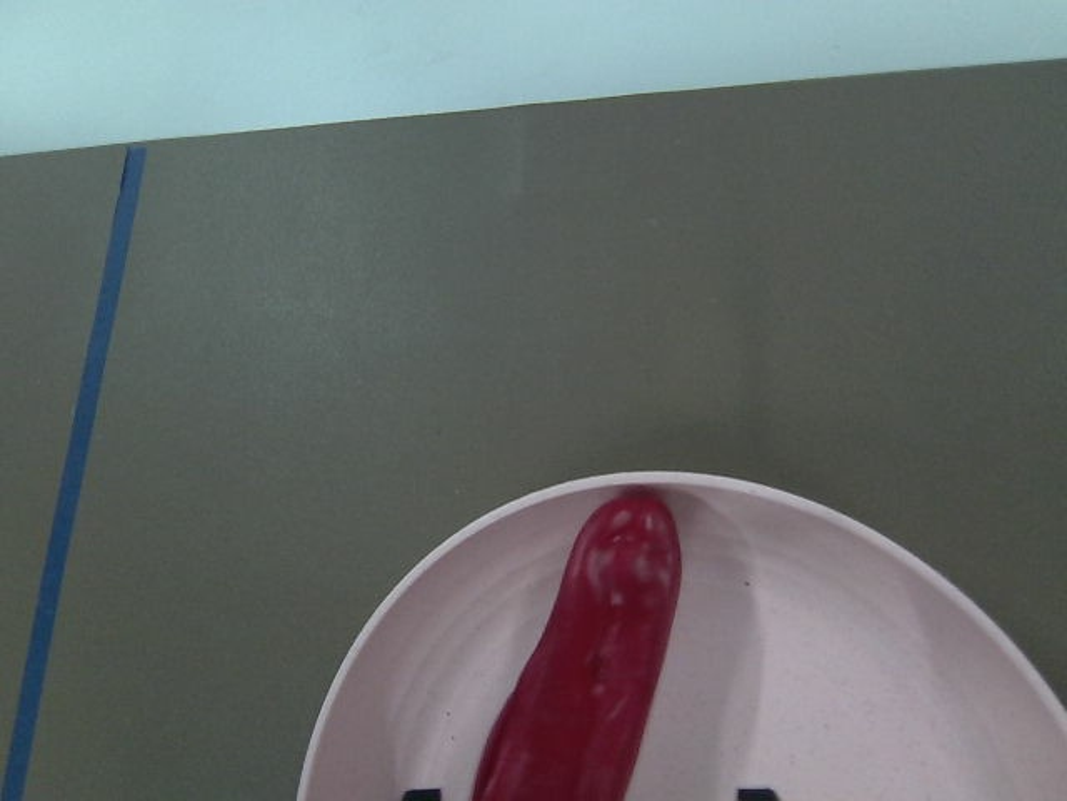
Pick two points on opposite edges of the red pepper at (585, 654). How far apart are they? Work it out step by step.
Actual size ≈ 3.2 cm
Edges: (540, 639), (657, 678)
Size in pixels = sqrt((657 - 540)^2 + (678 - 639)^2) = 123 px
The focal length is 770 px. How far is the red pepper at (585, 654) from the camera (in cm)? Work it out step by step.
Distance from the camera = focal length * actual size / size in pixels = 770 * 3.2 / 123 = 20.0 cm
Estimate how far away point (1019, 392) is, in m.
0.209
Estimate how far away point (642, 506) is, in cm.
20.8
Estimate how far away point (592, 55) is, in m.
0.378
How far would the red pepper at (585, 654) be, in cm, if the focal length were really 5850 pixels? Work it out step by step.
Distance from the camera = focal length * actual size / size in pixels = 5850 * 3.2 / 123 = 152.2 cm
